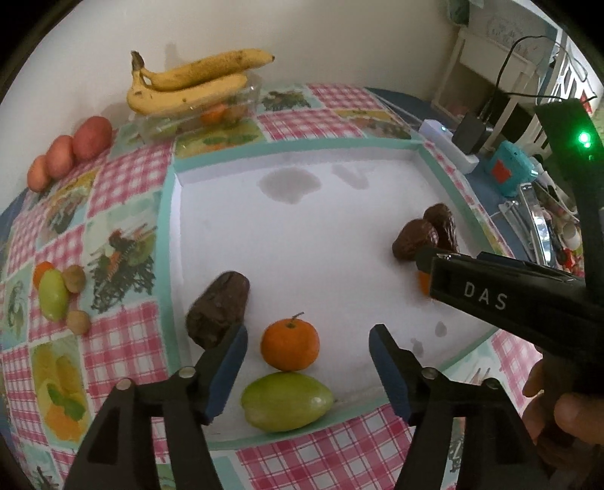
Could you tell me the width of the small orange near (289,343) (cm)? 3.7 cm
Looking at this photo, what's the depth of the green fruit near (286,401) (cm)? 11.2 cm
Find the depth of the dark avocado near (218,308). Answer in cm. 13.6 cm
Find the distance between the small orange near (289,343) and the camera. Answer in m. 0.129 m
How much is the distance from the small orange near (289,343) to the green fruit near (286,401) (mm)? 34 mm
